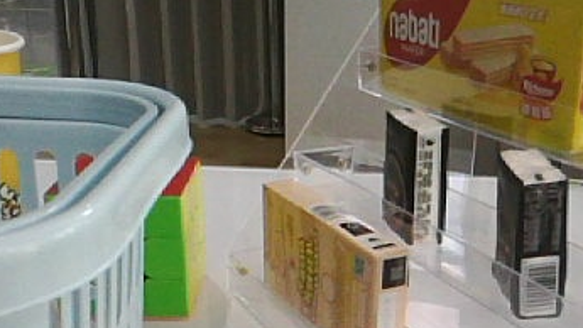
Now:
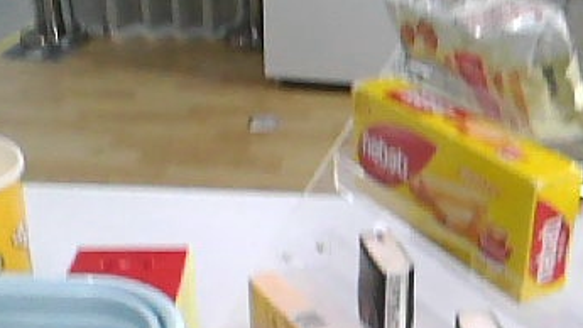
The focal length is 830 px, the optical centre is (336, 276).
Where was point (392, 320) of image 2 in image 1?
[423, 197]
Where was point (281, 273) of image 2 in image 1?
[298, 178]
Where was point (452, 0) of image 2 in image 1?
out of view
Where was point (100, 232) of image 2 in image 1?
hidden
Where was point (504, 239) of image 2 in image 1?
[552, 74]
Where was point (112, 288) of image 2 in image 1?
[105, 88]
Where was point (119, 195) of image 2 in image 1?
hidden
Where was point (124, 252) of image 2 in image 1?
hidden
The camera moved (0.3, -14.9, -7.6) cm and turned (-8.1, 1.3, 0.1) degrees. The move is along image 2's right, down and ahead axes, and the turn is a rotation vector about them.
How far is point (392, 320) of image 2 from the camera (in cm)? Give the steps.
In image 1: (423, 197)
Lens distortion: small
Corrected for the turn = (423, 197) rotated by (8.1, -1.3, -0.1) degrees = (406, 76)
Shift in y = 76 - 320 = -244 px
Pixels from centre = 76 - 276 = -200 px
Depth = (focal length · move down - pixels from centre · move ahead) / shift = (830 · (-14.9) - (-200) · (-7.6)) / (-244) = (-12367 - 1520) / (-244) = -13887 / (-244) = 56.9 cm
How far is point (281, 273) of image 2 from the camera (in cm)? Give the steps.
In image 1: (298, 178)
Lens distortion: small
Corrected for the turn = (298, 178) rotated by (8.1, -1.3, -0.1) degrees = (277, 56)
Shift in y = 56 - 273 = -217 px
Pixels from centre = 56 - 276 = -220 px
Depth = (focal length · move down - pixels from centre · move ahead) / shift = (830 · (-14.9) - (-220) · (-7.6)) / (-217) = (-12367 - 1672) / (-217) = -14039 / (-217) = 64.7 cm
